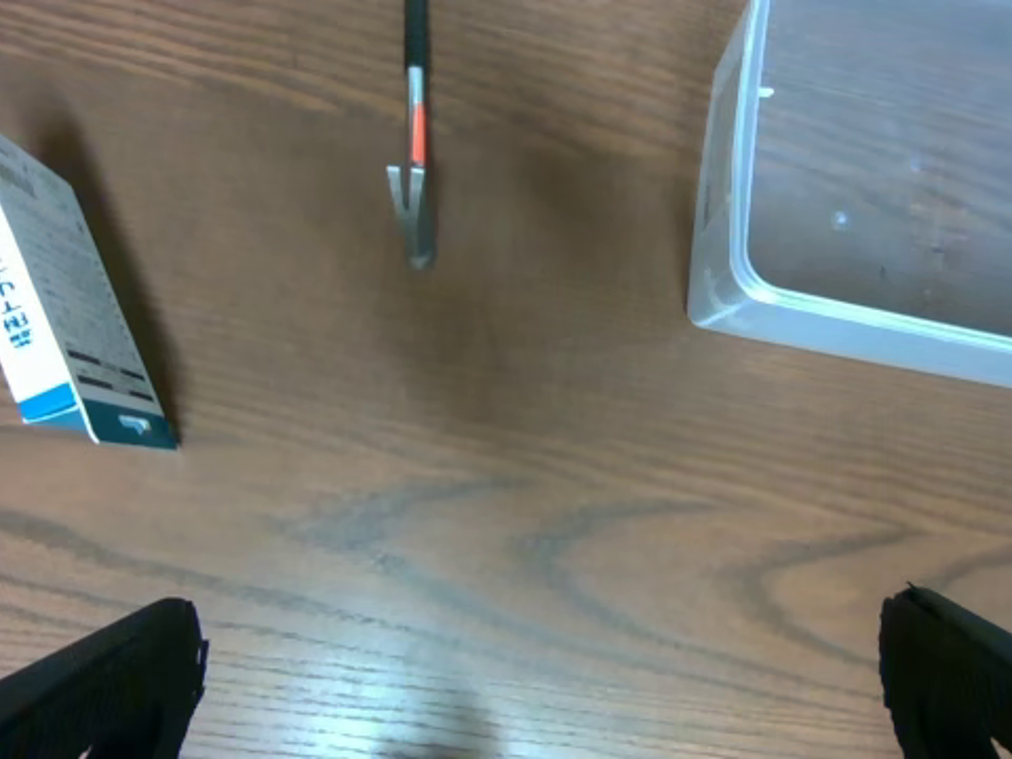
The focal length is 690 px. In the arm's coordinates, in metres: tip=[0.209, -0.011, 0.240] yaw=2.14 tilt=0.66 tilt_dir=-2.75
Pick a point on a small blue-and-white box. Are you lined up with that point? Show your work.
Small blue-and-white box: pixel (39, 275)
Where the gripper would land if it went straight down: (471, 542)
Offset right in the image: about -0.178 m
Offset up in the image: about 0.104 m
Image right, in the arm's axes = (cos(yaw), sin(yaw)) = (cos(2.14), sin(2.14)) = (-0.539, 0.842)
Image up, in the arm's axes = (-sin(yaw), cos(yaw)) = (-0.842, -0.539)
Move = offset right * image right + offset up * image up = -0.178 * (-0.539, 0.842) + 0.104 * (-0.842, -0.539) = (0.008, -0.206) m
New position = tip + move = (0.209, -0.011) + (0.008, -0.206) = (0.217, -0.217) m
Distance to move = sqrt(0.008^2 + (-0.206)^2) = 0.206 m
Lined up (within 0.02 m)? 0.206 >= 0.02, so no
